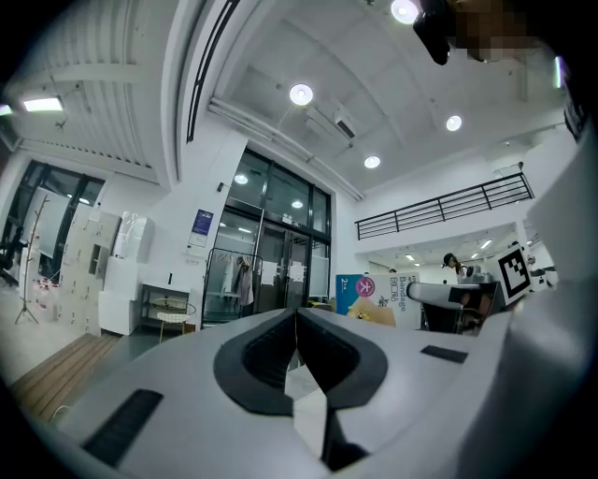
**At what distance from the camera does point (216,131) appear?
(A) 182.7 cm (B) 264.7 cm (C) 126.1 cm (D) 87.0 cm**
B

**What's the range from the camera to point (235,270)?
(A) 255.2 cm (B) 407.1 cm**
A

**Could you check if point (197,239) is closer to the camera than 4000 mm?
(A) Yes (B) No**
A

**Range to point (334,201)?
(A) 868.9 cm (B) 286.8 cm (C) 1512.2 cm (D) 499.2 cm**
D

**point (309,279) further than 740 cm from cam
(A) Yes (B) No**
B

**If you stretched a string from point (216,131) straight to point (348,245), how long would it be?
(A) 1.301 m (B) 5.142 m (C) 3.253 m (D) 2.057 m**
B

